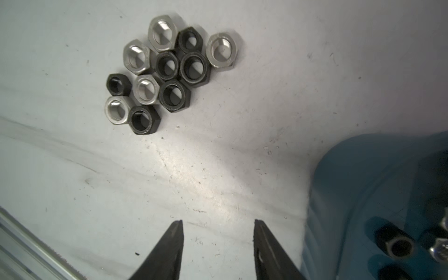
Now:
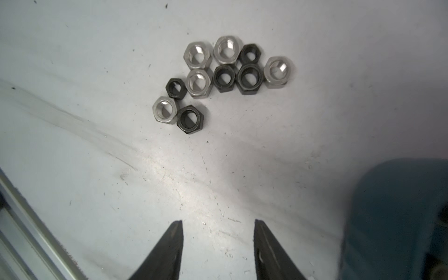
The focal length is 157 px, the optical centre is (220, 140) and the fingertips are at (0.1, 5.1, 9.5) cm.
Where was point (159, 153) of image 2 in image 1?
[116, 154]
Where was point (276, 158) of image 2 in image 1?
[234, 146]
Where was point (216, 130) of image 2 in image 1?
[169, 124]
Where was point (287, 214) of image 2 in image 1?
[250, 200]
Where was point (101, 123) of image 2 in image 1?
[55, 131]
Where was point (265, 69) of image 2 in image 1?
[207, 51]
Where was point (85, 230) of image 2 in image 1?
[65, 232]
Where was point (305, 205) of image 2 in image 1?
[267, 191]
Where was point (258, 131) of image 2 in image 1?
[212, 120]
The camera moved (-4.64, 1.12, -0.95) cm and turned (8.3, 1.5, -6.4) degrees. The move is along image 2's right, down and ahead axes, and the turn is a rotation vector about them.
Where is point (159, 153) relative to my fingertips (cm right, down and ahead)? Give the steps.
Same point in image 1: (116, 154)
Lens distortion: small
Without the rotation = (116, 154) rotated by (-8.3, -1.5, 6.4) degrees = (106, 165)
Shift in x = 106 - 159 = -53 px
Pixels from centre = 106 - 220 = -114 px
Depth = (focal length × move right - pixels from centre × move ahead) / shift = (157 × (-4.64) - (-114) × (-0.95)) / (-53) = (-728.48 - 108.3) / (-53) = -836.78 / (-53) = 15.8 cm
Right of the camera = (x - centre x) × depth / focal length = (159 - 220) × 15.8 / 157 = -6.1 cm
Down from the camera = (y - centre y) × depth / focal length = (153 - 140) × 15.8 / 157 = 1.3 cm
Offset = (right, down, depth) - fingertips = (-6.1, 1.3, 15.8) - (0.1, 5.1, 9.5) = (-6.2, -3.8, 6.3) cm
Between the fingers? no
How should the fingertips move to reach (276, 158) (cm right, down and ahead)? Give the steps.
Same point in image 1: (234, 146)
Lens distortion: small
Without the rotation = (234, 146) rotated by (-8.3, -1.5, 6.4) degrees = (228, 170)
Shift in x = 228 - 276 = -48 px
Pixels from centre = 228 - 220 = 8 px
Depth = (focal length × move right - pixels from centre × move ahead) / shift = (157 × (-4.64) - 8 × (-0.95)) / (-48) = (-728.48 - (-7.6)) / (-48) = -720.88 / (-48) = 15.0 cm
Right of the camera = (x - centre x) × depth / focal length = (276 - 220) × 15.0 / 157 = 5.4 cm
Down from the camera = (y - centre y) × depth / focal length = (158 - 140) × 15.0 / 157 = 1.7 cm
Offset = (right, down, depth) - fingertips = (5.4, 1.7, 15.0) - (0.1, 5.1, 9.5) = (5.3, -3.4, 5.5) cm
Between the fingers? no
